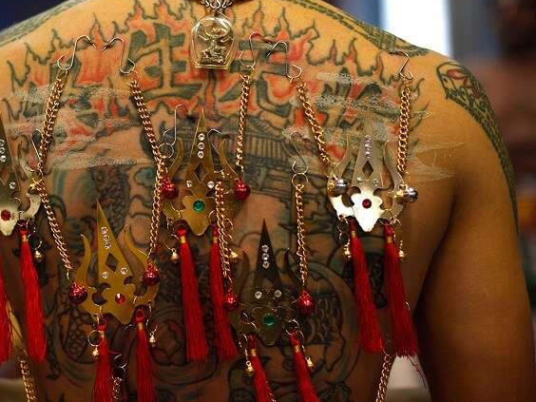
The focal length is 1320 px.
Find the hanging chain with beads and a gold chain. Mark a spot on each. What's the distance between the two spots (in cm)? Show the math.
Hanging chain with beads: pixel (158, 167), depth ≈ 98.1 cm
Gold chain: pixel (41, 166), depth ≈ 99.0 cm
Difference in the image plane ≈ 8.8 cm
Depth difference = 99.0 − 98.1 = 0.9 cm
Total distance = √(difference in the image plane² + depth difference²) = √(8.8² + 0.9²) = 8.8 cm
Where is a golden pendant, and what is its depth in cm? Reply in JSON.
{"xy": [114, 274], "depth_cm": 98.7}
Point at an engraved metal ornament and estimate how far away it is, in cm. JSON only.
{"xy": [260, 296], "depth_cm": 98.9}
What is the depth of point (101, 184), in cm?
98.0
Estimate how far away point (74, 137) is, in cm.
98.8
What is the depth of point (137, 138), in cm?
98.4
